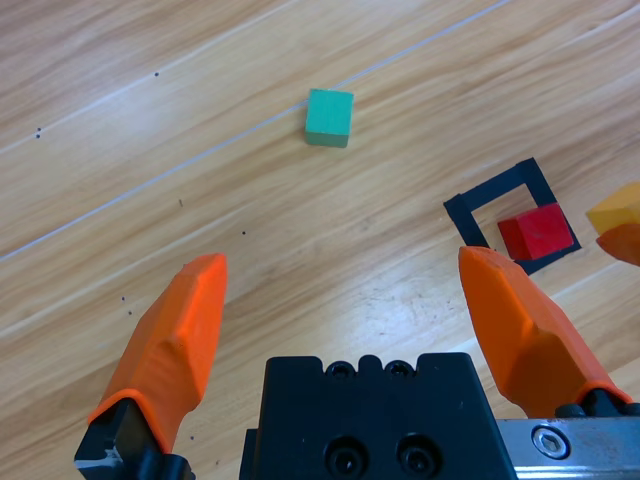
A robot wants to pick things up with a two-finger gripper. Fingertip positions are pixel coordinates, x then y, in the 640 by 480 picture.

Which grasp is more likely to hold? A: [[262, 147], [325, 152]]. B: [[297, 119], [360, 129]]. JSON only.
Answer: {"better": "B", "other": "finger_hits_object"}

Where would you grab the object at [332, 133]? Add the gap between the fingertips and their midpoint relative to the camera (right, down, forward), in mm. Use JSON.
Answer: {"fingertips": [[297, 120], [360, 127]], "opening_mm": 62, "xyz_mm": [10, -116, 382]}

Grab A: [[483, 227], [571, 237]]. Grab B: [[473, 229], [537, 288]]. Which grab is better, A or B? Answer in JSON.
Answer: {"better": "A", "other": "slips"}

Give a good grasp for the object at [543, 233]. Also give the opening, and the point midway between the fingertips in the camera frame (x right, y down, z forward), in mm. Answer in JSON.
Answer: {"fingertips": [[495, 207], [559, 259]], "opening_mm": 79, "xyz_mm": [200, -9, 375]}

